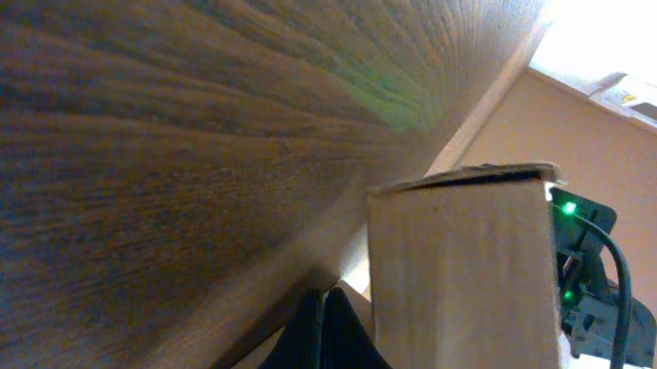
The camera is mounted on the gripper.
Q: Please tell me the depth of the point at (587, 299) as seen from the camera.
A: 0.306 m
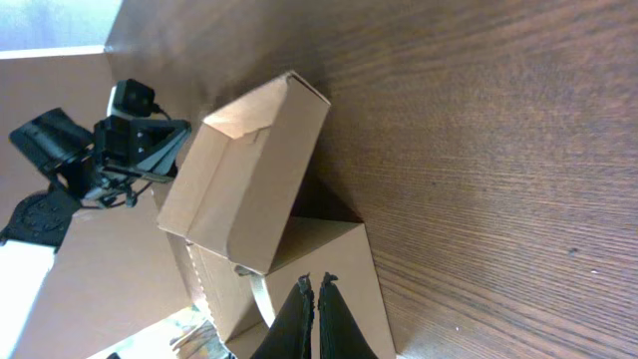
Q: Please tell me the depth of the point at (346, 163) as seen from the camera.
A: 0.268 m
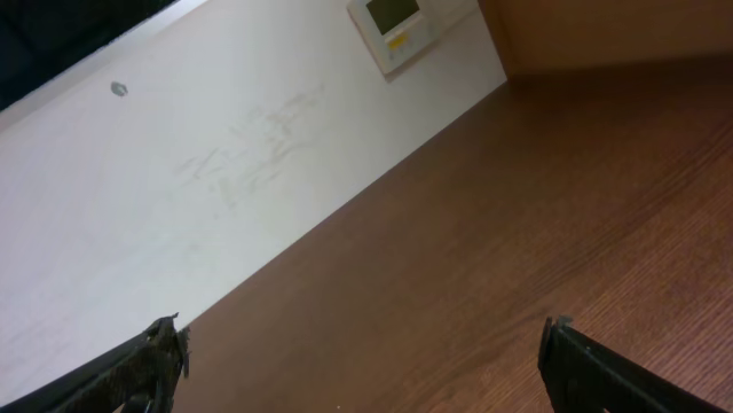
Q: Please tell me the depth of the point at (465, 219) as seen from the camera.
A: 0.432 m
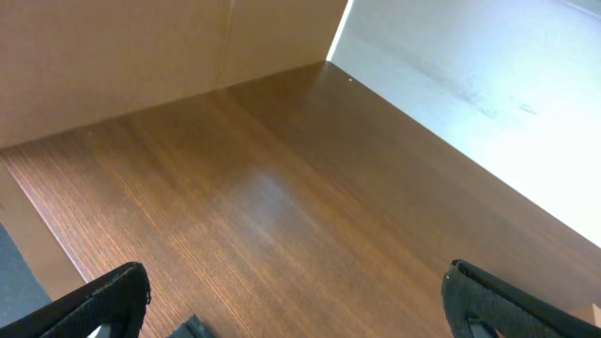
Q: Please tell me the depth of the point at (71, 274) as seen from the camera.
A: 0.345 m
